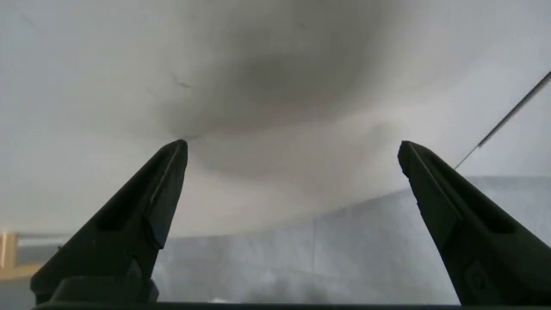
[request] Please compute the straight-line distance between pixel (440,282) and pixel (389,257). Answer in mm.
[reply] 105 millimeters
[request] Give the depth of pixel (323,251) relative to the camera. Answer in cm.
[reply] 70 centimeters
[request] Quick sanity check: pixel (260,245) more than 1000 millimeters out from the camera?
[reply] No
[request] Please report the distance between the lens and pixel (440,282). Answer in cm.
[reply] 58 centimeters
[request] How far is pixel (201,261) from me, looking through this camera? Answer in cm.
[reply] 84 centimeters
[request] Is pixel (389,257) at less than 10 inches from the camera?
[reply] No
